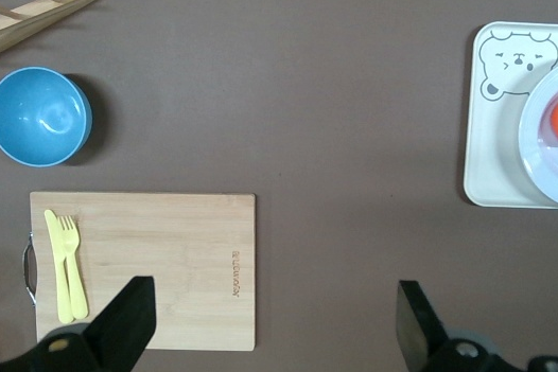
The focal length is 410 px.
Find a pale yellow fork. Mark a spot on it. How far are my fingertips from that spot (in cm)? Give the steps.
Where the fingertips would meet: pixel (276, 302), depth: about 16.4 cm
Pale yellow fork: pixel (71, 237), depth: about 59.9 cm
Ahead = object depth - fingertip depth = 59.9 - 16.4 = 43.5 cm
Right of the fingertips: about -32.9 cm
Down from the fingertips: about 7.0 cm
Straight-line distance = sqrt(ahead^2 + right^2 + down^2) = sqrt(43.5^2 + (-32.9)^2 + 7.0^2) = 55.0 cm
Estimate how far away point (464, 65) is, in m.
0.594
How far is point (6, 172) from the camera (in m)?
0.608
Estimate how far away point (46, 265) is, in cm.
61.0
